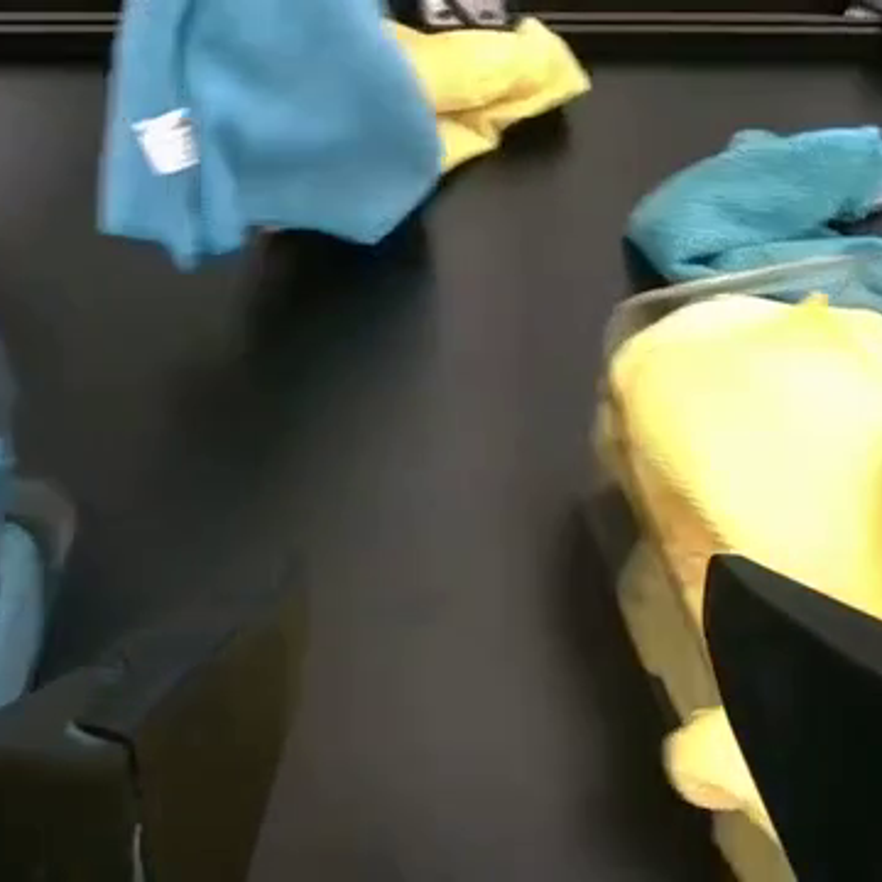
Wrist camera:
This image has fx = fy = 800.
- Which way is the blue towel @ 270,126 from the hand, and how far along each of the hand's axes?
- 91 millimeters to the left, 66 millimeters up and 304 millimeters forward, relative to the hand.
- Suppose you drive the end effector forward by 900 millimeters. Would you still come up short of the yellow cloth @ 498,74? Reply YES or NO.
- NO
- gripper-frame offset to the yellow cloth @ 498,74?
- In gripper coordinates, the offset from the fingertips to the yellow cloth @ 498,74 is 22 millimeters to the right, 97 millimeters up and 423 millimeters forward.
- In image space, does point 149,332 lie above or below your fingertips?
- Point 149,332 appears above the fingertips in the camera image.
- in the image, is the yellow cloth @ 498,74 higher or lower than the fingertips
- In the image, the yellow cloth @ 498,74 appears higher than the fingertips.
